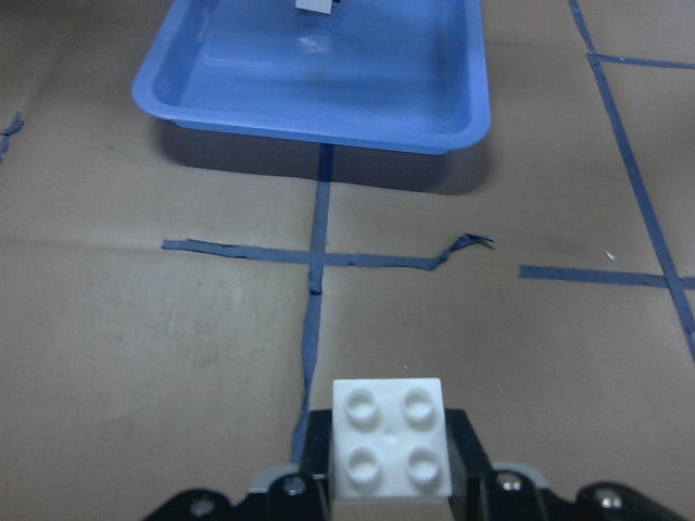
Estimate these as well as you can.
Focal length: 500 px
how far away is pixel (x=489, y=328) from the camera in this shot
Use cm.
31.3 centimetres
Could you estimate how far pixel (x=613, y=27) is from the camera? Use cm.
50.2 centimetres
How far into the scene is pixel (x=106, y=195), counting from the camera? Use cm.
35.4 centimetres
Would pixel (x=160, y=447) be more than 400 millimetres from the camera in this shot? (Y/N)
N
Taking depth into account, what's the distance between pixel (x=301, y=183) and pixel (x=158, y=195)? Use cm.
10.2 centimetres
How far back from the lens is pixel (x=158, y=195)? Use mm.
356 millimetres
